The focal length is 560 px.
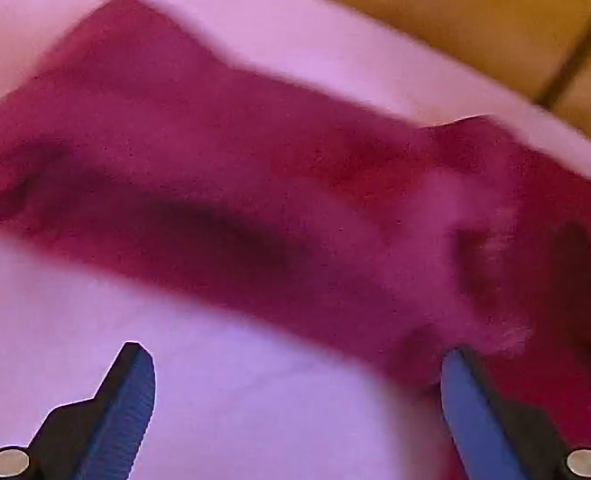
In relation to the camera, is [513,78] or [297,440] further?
[513,78]

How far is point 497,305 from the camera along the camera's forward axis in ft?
0.624

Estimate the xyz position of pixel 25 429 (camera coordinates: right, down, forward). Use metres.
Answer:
(-0.074, 0.052, 0.133)

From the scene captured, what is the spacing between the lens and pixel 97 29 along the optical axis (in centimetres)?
19.4

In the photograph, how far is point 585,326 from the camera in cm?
22.0

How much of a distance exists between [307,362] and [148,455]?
0.060 metres

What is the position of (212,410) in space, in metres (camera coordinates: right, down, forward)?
(-0.024, 0.050, 0.156)

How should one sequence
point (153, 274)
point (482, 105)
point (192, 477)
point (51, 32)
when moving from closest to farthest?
1. point (192, 477)
2. point (153, 274)
3. point (51, 32)
4. point (482, 105)

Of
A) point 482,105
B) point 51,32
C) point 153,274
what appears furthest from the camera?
point 482,105

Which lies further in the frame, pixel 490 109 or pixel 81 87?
pixel 490 109

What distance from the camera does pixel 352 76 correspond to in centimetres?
32.5

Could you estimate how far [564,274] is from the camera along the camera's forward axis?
0.235 m

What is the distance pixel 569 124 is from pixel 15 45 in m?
0.451

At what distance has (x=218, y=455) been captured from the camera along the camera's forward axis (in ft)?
0.487

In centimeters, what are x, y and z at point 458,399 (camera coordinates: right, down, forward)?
(3.1, 3.1, 10.1)

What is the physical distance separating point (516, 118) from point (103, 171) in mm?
332

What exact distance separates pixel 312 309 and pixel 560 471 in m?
0.110

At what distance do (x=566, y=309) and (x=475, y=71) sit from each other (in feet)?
0.840

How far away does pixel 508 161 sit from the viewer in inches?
10.26

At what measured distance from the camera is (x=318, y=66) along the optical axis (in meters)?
0.319

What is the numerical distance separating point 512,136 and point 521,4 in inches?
7.70

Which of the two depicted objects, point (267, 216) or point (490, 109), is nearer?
point (267, 216)

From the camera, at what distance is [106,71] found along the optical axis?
18.0cm
